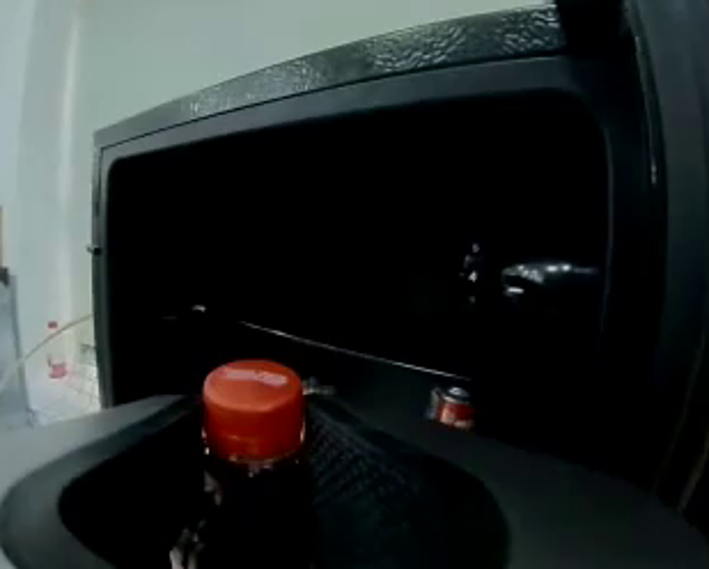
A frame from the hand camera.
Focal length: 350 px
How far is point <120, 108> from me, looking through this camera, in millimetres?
805 mm
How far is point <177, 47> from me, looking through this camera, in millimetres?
746 mm
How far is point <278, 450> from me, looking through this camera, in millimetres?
98 mm
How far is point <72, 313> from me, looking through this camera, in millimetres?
975 mm
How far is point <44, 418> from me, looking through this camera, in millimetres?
836 mm
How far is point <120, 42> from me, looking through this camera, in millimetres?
756 mm
